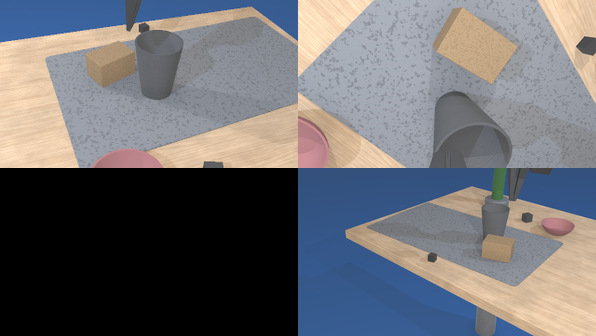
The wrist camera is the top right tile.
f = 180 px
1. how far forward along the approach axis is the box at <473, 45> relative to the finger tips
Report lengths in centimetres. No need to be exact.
Something like 10 centimetres.
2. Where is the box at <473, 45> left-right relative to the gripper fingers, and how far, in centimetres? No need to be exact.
I'd say 3 centimetres right.
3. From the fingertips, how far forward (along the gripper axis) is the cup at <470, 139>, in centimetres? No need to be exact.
8 centimetres forward.
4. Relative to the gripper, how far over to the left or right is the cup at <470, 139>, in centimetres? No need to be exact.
Probably 3 centimetres right.
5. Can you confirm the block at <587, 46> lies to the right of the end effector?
Yep.
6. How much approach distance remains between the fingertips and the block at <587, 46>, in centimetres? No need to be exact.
The block at <587, 46>: 16 centimetres.
